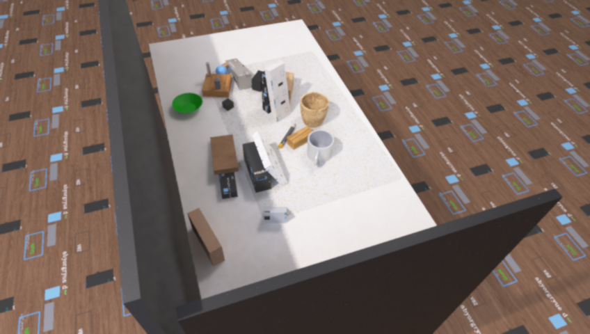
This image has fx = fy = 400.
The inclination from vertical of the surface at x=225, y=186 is 90 degrees.
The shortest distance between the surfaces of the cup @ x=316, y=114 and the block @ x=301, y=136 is 19 mm.
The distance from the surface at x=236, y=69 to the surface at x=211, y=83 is 105 mm.
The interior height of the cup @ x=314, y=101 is 82 mm.
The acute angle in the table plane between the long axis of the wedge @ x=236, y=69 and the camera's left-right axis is 68 degrees.
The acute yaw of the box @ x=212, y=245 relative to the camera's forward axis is 35 degrees.
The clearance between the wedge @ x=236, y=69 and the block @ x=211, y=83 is 9 mm.
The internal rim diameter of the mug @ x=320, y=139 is 72 mm.
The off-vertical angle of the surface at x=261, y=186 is 0 degrees.
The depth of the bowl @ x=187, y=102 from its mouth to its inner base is 25 mm.
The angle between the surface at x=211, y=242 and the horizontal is 0 degrees.
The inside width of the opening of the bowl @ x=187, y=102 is 97 mm.
